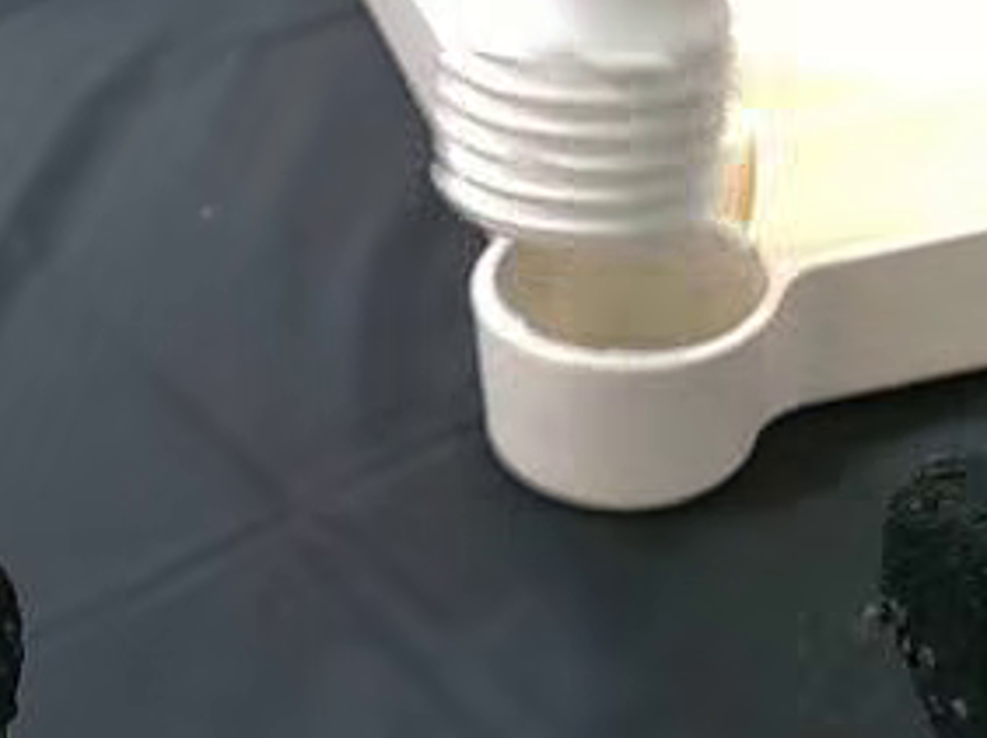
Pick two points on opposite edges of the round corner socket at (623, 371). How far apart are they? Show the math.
Real size ≈ 5.4 cm
Edge pixels: (481, 383), (774, 360)
Size in pixels = √((774 - 481)² + (383 - 360)²) = 294 px
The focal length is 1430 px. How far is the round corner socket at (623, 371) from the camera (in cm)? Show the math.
Depth = focal length · real size / size in pixels = 1430 · 5.4 / 294 = 26.3 cm
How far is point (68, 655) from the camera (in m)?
0.26
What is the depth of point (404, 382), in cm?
30.5
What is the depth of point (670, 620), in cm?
24.6
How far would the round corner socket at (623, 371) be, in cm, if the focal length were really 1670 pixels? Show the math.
Depth = focal length · real size / size in pixels = 1670 · 5.4 / 294 = 30.7 cm
